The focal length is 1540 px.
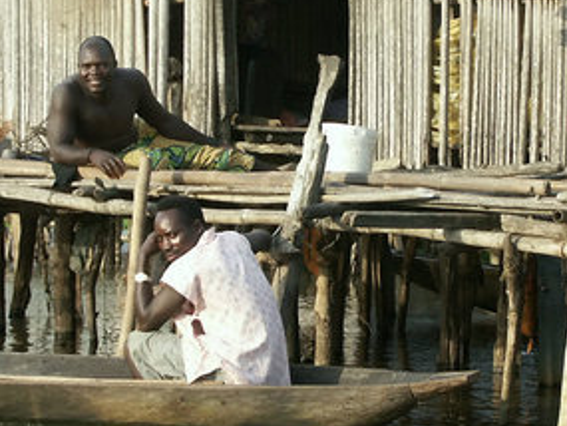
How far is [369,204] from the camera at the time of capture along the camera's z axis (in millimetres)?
10238

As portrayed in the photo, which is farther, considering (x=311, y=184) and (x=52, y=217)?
(x=52, y=217)

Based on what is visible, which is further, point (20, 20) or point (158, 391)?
point (20, 20)

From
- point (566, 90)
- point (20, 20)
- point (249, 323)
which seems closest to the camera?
point (249, 323)

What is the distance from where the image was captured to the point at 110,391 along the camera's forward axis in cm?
941

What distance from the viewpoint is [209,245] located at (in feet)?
29.4

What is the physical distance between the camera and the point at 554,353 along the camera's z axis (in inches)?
447

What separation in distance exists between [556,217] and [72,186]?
3562 millimetres

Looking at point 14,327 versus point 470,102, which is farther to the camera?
point 14,327

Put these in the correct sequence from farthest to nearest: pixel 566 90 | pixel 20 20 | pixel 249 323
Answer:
1. pixel 20 20
2. pixel 566 90
3. pixel 249 323

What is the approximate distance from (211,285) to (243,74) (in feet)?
21.8

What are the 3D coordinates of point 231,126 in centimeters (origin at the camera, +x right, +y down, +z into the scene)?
(-44, -74, 1327)

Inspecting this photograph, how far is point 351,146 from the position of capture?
35.5 ft

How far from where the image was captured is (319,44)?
16.9m

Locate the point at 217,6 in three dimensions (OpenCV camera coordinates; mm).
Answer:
(-552, -1743, 13107)

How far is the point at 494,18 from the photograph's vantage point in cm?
1192

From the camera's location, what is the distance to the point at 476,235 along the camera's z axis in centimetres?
990

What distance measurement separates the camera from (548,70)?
11736mm

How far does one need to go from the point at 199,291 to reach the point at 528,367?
182 inches

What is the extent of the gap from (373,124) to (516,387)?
278 centimetres

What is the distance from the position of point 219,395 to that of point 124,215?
2513 millimetres

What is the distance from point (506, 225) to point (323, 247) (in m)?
1.65

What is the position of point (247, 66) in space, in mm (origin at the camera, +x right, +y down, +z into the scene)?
(-348, -1434, 15161)
